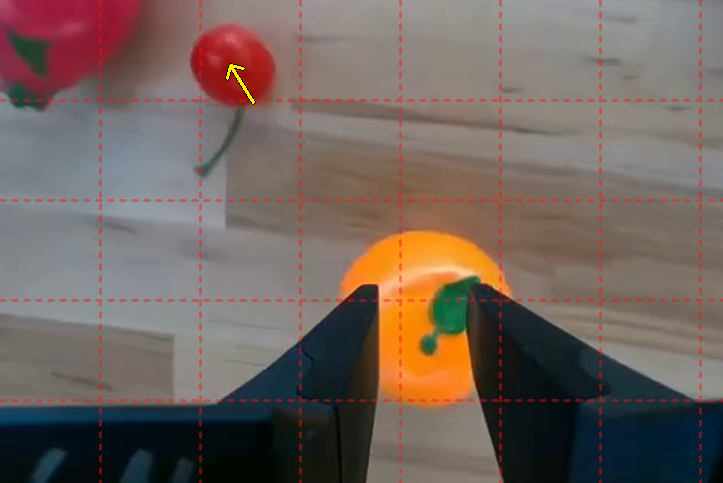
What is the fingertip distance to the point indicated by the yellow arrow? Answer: 95 mm
